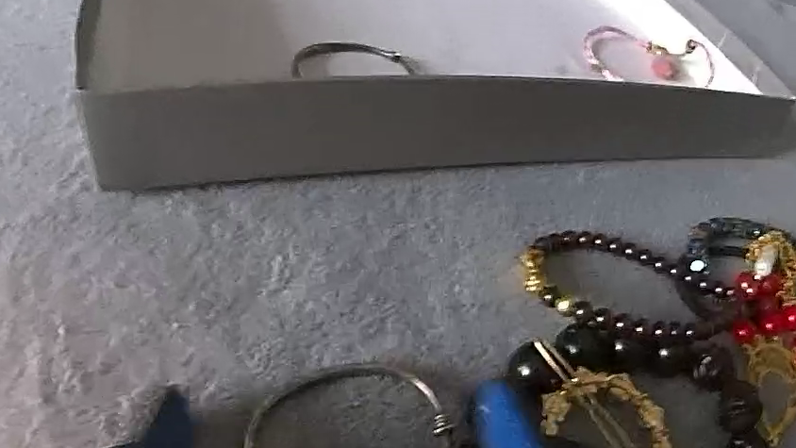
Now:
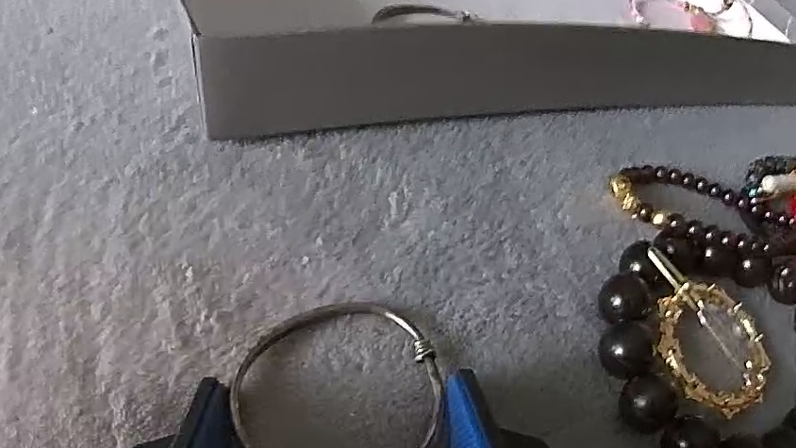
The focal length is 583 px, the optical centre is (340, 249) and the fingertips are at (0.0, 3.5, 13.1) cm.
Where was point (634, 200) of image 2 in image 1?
[540, 282]
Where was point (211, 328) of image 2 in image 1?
[73, 388]
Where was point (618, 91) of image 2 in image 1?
[548, 147]
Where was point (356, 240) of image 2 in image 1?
[229, 307]
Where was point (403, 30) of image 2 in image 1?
[310, 83]
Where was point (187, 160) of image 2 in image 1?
[78, 211]
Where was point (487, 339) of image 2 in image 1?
[354, 425]
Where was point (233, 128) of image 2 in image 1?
[122, 180]
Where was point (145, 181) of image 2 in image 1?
[36, 231]
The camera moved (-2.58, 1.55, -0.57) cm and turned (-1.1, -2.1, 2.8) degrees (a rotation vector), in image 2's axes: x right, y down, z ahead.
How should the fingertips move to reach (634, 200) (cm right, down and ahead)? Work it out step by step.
Same point in image 1: (540, 282)
Lens distortion: too large to triangulate
Depth by eye ≈ 15.6 cm
Right of the camera ≈ 8.7 cm
Down from the camera ≈ -1.4 cm
From the fingertips = (right, down, depth) - fingertips = (8.7, -1.4, 15.6) - (0.0, 3.5, 13.1) = (8.7, -4.9, 2.5) cm
Between the fingers? no
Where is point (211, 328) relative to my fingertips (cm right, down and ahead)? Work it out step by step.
Same point in image 1: (73, 388)
Lens distortion: too large to triangulate
Depth by eye ≈ 13.0 cm
Right of the camera = (x - centre x) · depth / focal length = (211 - 340) · 13.0 / 583 = -2.9 cm
Down from the camera = (y - centre y) · depth / focal length = (328 - 249) · 13.0 / 583 = 1.8 cm
From the fingertips = (right, down, depth) - fingertips = (-2.9, 1.8, 13.0) - (0.0, 3.5, 13.1) = (-2.9, -1.7, -0.1) cm
Between the fingers? maybe
